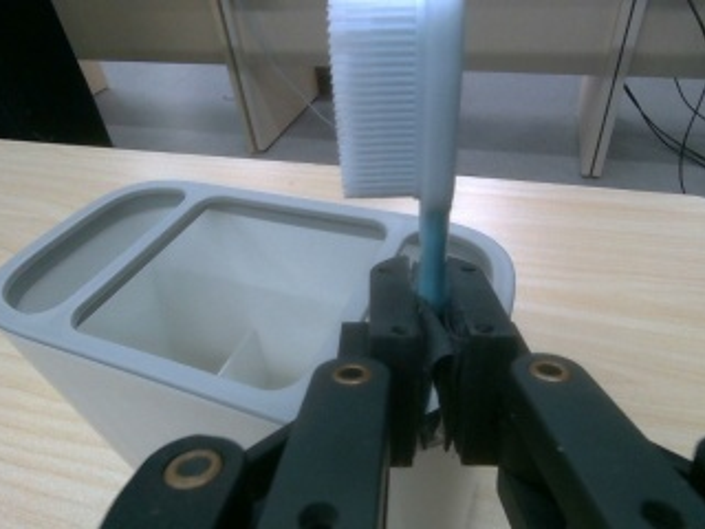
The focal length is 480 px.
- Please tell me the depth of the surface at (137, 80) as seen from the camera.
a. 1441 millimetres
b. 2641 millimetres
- b
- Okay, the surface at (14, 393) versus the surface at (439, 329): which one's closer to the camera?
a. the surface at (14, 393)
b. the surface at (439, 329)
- b
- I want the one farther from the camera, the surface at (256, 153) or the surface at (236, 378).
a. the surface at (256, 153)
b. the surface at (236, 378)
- a
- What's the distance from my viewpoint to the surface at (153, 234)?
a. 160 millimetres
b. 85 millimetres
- a
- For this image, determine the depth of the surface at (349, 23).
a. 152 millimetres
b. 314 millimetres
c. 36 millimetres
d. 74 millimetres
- d
